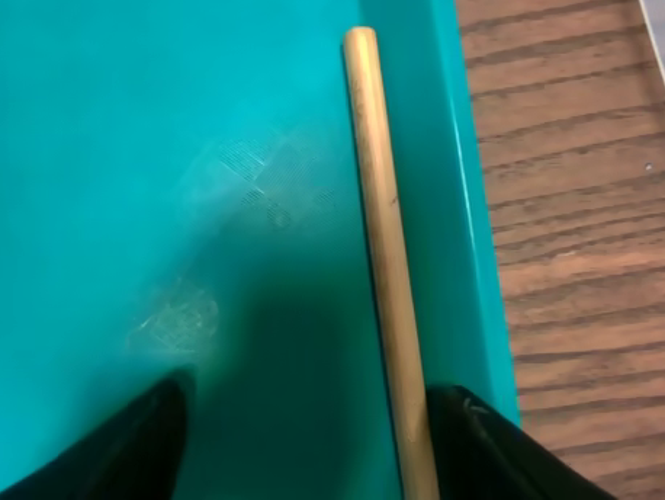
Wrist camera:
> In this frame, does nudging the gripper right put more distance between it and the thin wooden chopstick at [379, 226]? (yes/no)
no
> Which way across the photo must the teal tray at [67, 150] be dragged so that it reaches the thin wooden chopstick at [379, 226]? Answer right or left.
right
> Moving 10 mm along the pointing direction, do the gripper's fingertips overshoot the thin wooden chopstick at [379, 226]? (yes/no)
no
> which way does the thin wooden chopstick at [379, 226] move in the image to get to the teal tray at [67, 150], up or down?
up
